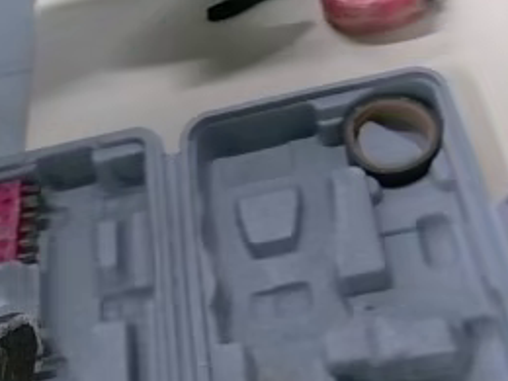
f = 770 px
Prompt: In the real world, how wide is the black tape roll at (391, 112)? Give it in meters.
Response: 0.041 m

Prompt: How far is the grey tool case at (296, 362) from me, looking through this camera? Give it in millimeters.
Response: 296 mm

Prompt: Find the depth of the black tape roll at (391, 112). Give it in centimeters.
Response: 34.0 cm

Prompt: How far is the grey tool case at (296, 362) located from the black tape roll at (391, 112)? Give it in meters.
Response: 0.124 m

